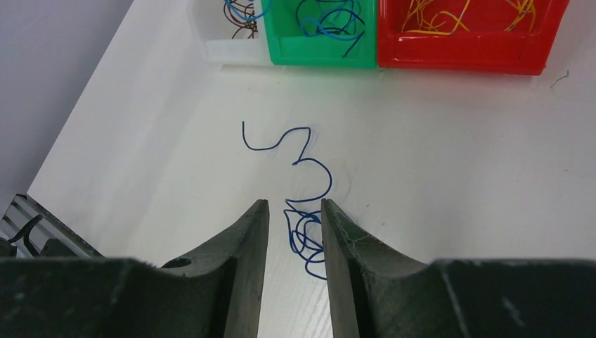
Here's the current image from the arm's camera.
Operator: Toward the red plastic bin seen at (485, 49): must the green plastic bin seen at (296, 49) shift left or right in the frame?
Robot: right
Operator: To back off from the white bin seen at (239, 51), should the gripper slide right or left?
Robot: right
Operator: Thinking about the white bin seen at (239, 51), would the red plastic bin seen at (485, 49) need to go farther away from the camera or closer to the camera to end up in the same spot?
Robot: farther
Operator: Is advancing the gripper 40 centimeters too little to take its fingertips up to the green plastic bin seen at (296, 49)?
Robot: No
